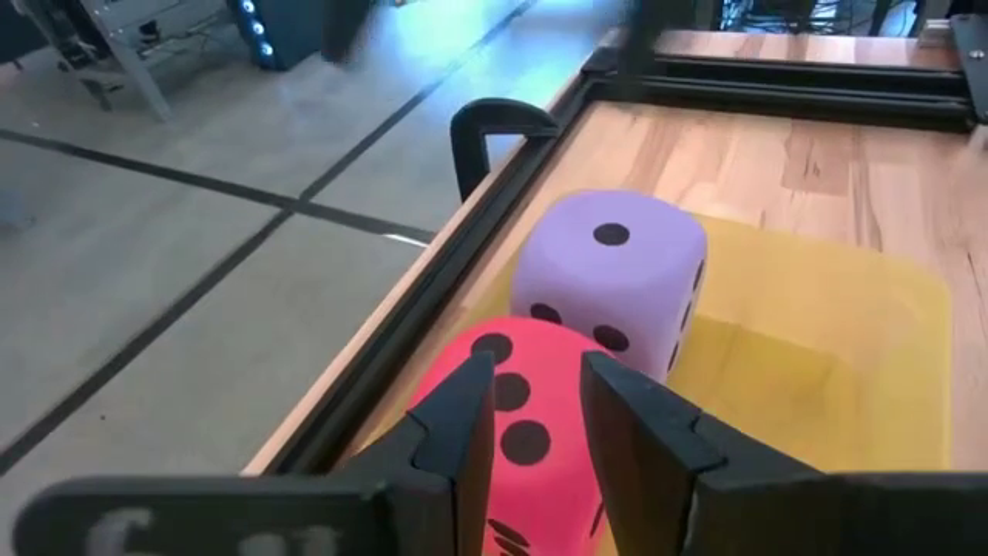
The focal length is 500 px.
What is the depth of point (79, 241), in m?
2.07
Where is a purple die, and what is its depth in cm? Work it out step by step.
Pixel: (609, 275)
Edges: (531, 232), (692, 305)
Size in the image = sqrt((692 - 531)^2 + (305 - 232)^2) = 177 px
True size: about 8.4 cm
Distance from the camera = focal length * true size / size in the image = 500 * 8.4 / 177 = 23.7 cm
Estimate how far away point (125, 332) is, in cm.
163.0
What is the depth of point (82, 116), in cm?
304.1
